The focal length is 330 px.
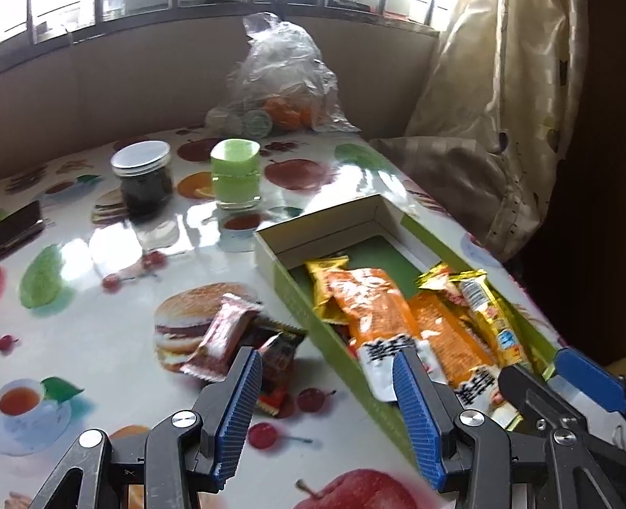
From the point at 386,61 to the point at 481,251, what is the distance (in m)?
0.514

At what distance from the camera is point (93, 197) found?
35.6 cm

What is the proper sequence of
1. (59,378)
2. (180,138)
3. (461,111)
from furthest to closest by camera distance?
1. (461,111)
2. (180,138)
3. (59,378)

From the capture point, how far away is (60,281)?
0.254m

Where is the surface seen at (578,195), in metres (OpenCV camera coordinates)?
(0.676, -0.164, 0.630)

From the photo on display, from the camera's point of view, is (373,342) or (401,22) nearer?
(373,342)

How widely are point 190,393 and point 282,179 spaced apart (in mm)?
287

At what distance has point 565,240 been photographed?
2.308ft

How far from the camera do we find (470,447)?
0.064 meters

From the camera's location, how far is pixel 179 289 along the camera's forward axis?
267mm

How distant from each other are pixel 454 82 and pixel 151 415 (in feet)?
2.632

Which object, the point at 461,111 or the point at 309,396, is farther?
the point at 461,111

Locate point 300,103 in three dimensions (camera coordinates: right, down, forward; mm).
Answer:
(-21, -232, 469)

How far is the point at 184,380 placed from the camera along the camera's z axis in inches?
8.20

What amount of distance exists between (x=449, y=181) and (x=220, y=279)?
1.732 feet

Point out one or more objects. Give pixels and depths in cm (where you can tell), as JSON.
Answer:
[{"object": "clear plastic bag", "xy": [282, 79]}, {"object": "curtain", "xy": [503, 90], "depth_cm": 50.9}, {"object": "dark red packet", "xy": [282, 362], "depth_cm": 21.1}, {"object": "green-lidded jar", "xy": [236, 173], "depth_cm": 32.7}, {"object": "pink snack packet", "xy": [220, 336], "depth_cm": 21.8}, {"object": "dark jar", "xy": [143, 175], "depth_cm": 31.9}]

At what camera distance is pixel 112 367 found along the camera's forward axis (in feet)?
0.669

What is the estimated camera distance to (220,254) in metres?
0.302
